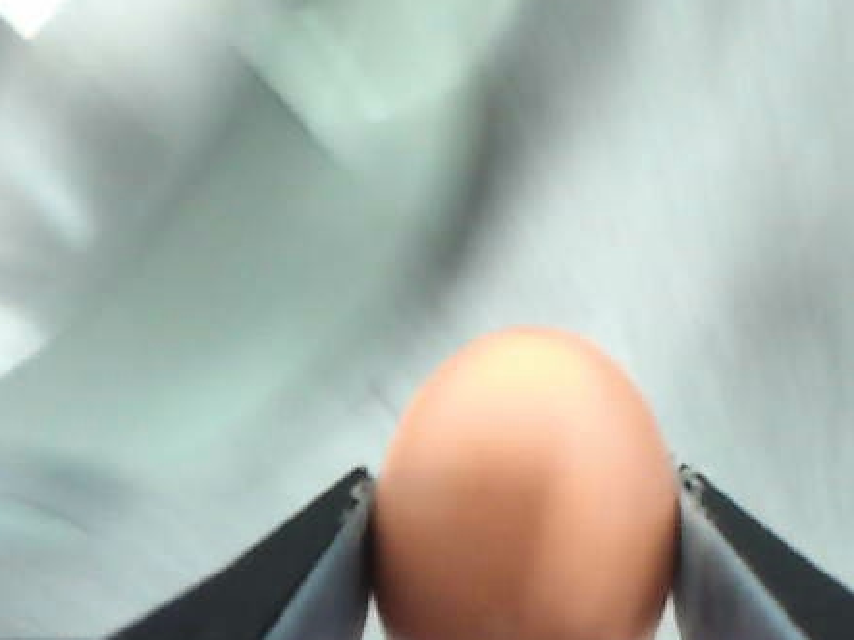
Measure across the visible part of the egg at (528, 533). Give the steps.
Physical size ≈ 4.1 cm
Endpoints: (373, 533), (675, 533)
Apparent size = 675 − 373 = 302 px
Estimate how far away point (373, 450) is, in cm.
26.3
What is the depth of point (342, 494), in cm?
11.7
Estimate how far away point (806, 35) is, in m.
0.265
